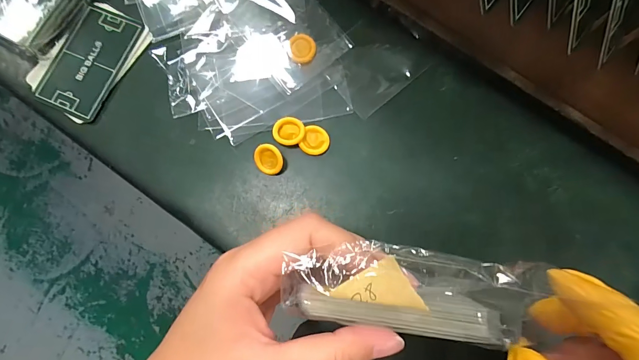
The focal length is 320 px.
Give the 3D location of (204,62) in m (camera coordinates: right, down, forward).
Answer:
(-0.080, -0.083, 0.227)

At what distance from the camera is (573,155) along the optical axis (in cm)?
20.4

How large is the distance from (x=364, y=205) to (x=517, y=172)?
0.099 meters

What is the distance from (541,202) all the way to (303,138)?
6.13 inches

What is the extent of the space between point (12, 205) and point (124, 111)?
3.818ft

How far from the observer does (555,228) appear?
0.651ft

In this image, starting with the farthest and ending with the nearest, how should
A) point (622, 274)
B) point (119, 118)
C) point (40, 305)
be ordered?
point (40, 305)
point (119, 118)
point (622, 274)

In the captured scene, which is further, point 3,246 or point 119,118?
point 3,246

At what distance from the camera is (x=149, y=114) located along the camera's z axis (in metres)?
0.228

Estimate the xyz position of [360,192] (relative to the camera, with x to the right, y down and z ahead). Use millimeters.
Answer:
(27, 8, 212)

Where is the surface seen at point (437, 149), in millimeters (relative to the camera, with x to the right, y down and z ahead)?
(78, -20, 213)

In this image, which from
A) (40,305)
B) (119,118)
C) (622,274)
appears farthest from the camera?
(40,305)

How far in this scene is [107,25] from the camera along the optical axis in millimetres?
249

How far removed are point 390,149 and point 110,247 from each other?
1.074 m

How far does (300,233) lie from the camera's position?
14.3 cm

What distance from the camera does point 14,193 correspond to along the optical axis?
1048mm

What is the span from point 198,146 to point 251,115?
44mm

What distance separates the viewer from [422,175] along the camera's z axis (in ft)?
0.695

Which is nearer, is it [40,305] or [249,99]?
[249,99]

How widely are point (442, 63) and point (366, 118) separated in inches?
2.58

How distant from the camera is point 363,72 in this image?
22.4cm

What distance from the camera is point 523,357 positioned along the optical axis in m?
0.128

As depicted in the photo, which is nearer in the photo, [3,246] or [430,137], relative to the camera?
[430,137]
